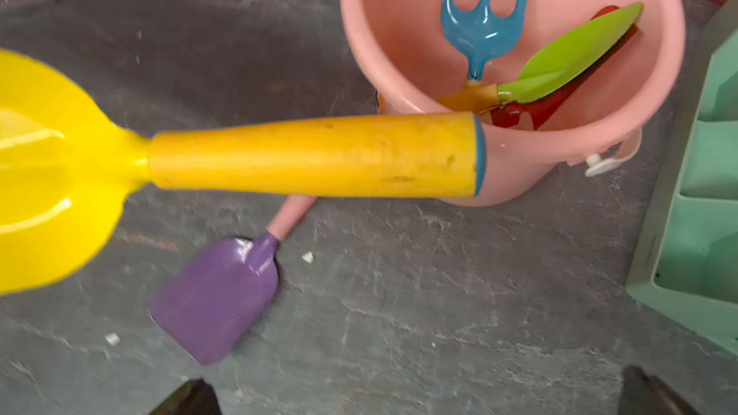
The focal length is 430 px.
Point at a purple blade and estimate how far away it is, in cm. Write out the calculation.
Location: (210, 304)
Endpoints: (193, 259), (256, 318)
Size in the image = sqrt((256 - 193)^2 + (318 - 259)^2) = 86 px
Physical size: about 7.0 cm
Distance = focal length * physical size / size in the image = 430 * 7.0 / 86 = 35.0 cm
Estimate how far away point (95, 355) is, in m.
0.335
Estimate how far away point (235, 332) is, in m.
0.332
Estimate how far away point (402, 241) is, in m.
0.389
